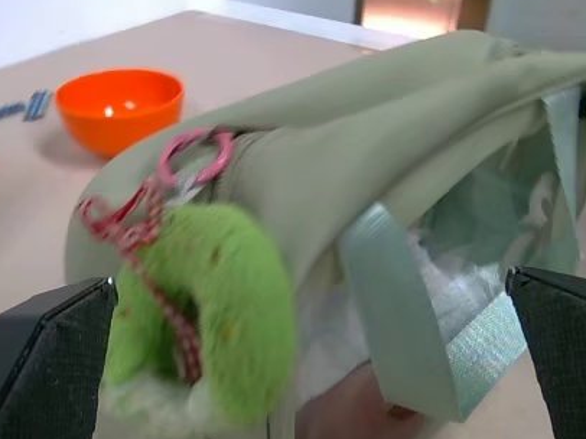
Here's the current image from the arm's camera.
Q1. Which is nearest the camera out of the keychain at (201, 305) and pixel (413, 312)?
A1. The keychain at (201, 305).

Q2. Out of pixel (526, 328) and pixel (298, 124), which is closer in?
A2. Pixel (526, 328).

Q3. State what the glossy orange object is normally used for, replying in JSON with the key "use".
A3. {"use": "holding food or small items"}

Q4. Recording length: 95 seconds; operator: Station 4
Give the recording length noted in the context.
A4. 95 seconds

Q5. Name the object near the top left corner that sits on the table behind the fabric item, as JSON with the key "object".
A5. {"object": "bowl"}

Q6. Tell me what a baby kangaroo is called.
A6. A baby kangaroo is called a joey.

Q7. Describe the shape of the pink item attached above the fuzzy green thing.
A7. a round ring

